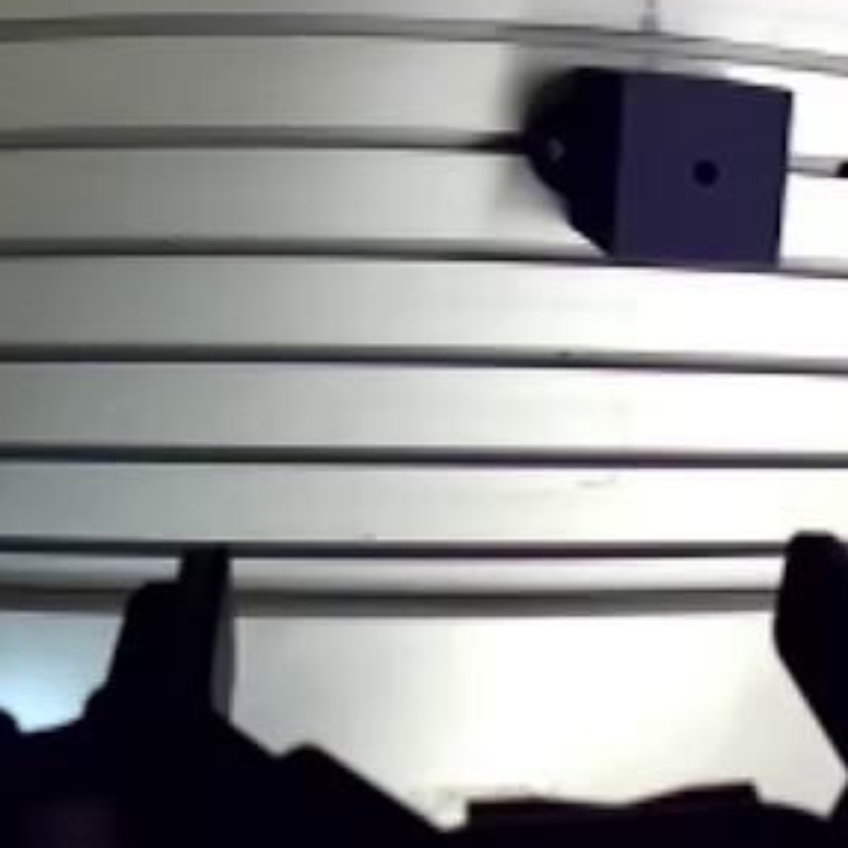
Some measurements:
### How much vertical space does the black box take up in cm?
Approx. 7.1 cm

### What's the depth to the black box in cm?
Approx. 42.7 cm

